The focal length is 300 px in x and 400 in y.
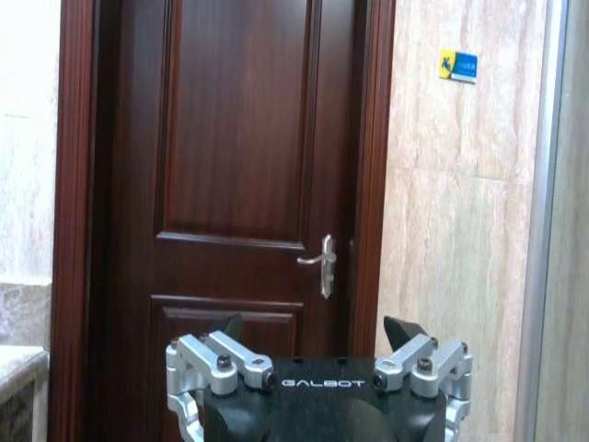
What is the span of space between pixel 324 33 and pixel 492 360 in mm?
917

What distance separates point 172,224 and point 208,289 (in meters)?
0.175

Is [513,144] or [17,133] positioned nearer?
[17,133]

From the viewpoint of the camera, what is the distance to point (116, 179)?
82.8 cm

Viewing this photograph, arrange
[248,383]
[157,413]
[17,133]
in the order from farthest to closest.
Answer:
1. [157,413]
2. [17,133]
3. [248,383]

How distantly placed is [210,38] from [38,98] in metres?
0.441

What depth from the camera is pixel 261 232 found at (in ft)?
2.967

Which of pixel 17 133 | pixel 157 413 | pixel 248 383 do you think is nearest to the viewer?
pixel 248 383

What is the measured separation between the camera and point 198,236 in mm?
874

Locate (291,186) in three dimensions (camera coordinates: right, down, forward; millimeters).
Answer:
(-24, -85, 915)

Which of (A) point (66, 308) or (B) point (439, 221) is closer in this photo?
(A) point (66, 308)

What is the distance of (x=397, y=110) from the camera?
0.864m

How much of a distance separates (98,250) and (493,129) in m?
1.155

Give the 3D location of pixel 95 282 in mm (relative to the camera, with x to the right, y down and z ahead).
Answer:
(-525, 113, 766)

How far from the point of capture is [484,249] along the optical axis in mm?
913

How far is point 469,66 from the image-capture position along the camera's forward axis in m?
0.898

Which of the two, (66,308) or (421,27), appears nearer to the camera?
(66,308)

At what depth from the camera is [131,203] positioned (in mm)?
842

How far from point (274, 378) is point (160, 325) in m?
0.841

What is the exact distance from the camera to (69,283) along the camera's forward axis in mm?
723

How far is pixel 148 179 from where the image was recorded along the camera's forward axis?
33.49 inches

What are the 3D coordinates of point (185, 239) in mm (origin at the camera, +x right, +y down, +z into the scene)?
(-330, 35, 867)

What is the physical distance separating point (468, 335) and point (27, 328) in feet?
3.861
